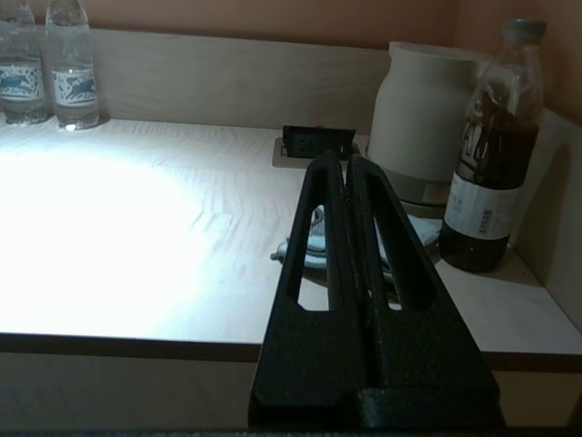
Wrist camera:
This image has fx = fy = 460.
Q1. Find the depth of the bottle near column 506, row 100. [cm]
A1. 38.3 cm

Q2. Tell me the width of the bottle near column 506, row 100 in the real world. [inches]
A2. 2.3 in

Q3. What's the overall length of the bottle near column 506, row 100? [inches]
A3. 9.1 in

